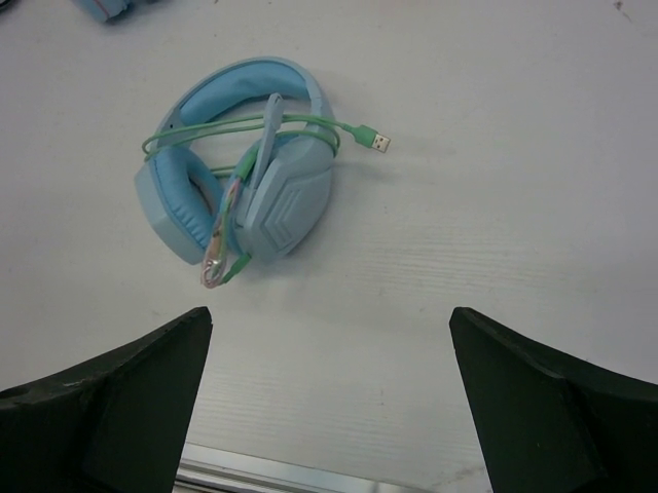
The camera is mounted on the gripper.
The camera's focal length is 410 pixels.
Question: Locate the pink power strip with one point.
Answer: not found

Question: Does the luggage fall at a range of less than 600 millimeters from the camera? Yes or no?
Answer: luggage not found

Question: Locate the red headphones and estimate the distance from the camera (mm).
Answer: no red headphones in view

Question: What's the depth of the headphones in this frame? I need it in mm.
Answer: around 305 millimeters

